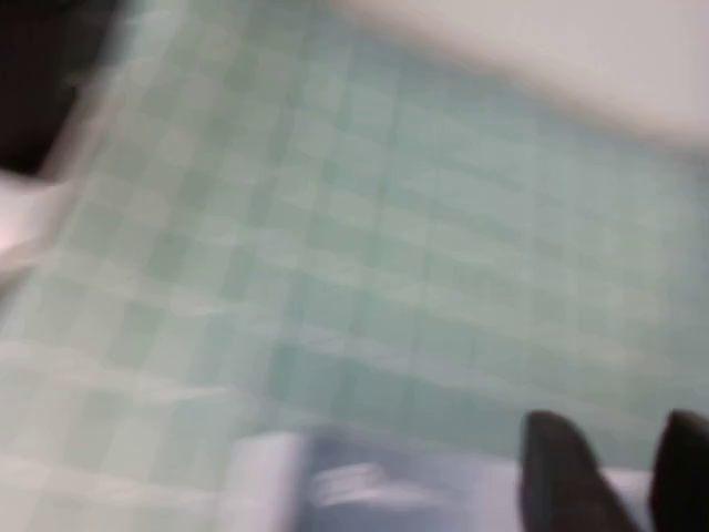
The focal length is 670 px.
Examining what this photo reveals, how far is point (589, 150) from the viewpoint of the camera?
49.2 cm

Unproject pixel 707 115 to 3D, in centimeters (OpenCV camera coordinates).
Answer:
(30.4, -13.3, 56.7)

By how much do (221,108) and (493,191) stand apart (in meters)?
0.176

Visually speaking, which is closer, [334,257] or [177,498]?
[177,498]

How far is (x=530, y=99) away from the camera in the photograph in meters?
0.499

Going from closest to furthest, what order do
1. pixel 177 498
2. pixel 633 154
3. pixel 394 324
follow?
pixel 177 498 → pixel 394 324 → pixel 633 154

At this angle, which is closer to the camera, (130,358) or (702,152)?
(130,358)

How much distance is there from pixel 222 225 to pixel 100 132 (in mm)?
77

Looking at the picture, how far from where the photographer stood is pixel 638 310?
1.401 ft

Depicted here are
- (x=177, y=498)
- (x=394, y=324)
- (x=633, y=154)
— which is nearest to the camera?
(x=177, y=498)

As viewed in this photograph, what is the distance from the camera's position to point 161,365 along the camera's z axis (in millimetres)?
281

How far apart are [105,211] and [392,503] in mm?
185

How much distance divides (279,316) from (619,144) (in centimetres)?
32.9

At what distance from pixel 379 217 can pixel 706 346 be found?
9.39 inches

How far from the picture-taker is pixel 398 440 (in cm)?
30.5

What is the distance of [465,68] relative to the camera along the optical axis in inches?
19.36

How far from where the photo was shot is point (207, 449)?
27.0 centimetres

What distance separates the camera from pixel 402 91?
17.65 inches

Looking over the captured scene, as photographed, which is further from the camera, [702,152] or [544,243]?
[702,152]

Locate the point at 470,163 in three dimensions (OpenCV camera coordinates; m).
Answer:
(0.080, -0.072, 0.433)

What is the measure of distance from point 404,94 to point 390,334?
18.2 cm

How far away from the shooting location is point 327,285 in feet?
1.126

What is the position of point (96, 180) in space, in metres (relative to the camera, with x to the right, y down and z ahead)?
(-0.118, -0.045, 0.320)
